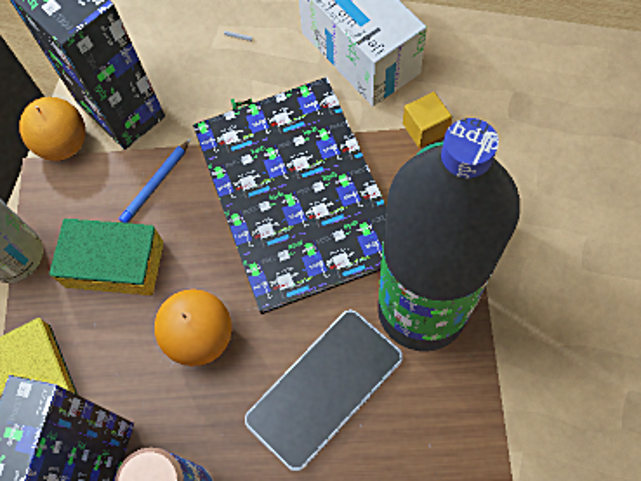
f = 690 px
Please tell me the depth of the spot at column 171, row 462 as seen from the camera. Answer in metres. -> Around 0.508 m
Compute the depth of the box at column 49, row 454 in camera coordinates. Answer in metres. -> Around 0.489 m
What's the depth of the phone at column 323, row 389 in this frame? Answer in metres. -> Around 0.651 m
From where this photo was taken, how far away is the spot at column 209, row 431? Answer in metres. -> Around 0.648 m
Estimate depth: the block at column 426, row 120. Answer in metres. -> Around 0.729 m
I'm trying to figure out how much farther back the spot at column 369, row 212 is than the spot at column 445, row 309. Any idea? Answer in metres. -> Around 0.168 m
